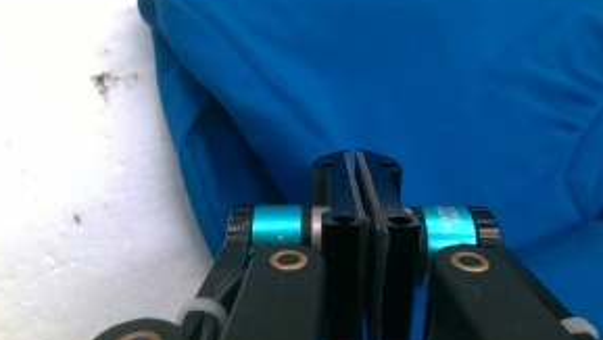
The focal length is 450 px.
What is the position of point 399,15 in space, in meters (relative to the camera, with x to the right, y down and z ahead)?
(0.037, -0.058, 0.172)

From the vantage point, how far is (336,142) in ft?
0.428

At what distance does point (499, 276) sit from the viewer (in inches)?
2.76

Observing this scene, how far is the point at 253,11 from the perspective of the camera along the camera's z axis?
0.498 feet

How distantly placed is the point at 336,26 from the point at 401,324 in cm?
11.2

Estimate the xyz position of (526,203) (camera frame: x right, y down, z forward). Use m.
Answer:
(0.072, 0.011, 0.143)

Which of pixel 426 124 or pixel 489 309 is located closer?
pixel 489 309

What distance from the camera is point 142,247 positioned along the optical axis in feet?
0.394

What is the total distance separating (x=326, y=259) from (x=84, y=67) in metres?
0.103

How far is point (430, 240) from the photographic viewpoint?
8.4cm

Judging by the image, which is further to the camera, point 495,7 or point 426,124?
point 495,7

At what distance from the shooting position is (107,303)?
4.41 inches

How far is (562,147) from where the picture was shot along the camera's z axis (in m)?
0.162

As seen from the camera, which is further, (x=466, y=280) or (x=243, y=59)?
(x=243, y=59)

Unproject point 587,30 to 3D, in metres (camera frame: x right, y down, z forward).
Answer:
(0.128, -0.063, 0.200)

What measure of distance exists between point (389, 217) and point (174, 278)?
6.4cm

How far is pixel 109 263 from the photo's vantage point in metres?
0.116

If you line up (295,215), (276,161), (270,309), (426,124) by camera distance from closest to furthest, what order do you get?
(270,309) < (295,215) < (276,161) < (426,124)

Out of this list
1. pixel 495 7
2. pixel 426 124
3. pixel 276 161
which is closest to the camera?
pixel 276 161

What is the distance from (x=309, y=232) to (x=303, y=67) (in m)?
0.076

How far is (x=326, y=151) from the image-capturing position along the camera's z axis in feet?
0.407

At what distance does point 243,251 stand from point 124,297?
0.049 meters
